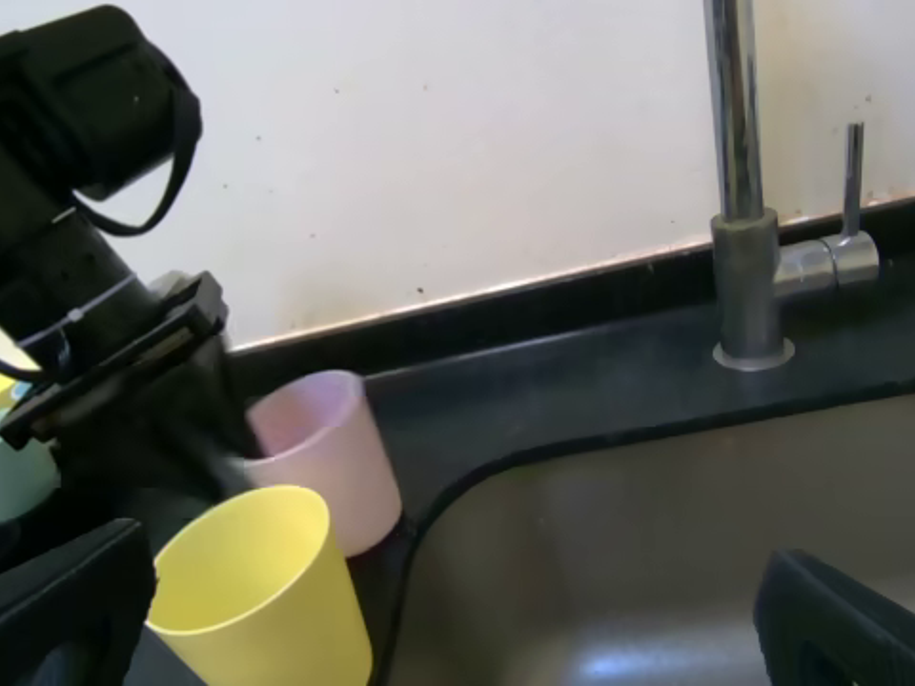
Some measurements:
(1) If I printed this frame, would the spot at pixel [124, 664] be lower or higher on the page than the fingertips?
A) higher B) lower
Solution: B
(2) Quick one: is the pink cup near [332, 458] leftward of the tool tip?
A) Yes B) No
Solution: A
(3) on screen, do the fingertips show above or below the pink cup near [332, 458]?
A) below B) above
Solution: A
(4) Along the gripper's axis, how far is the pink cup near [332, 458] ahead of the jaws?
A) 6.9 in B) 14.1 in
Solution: A
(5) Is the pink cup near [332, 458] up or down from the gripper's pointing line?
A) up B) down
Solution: B
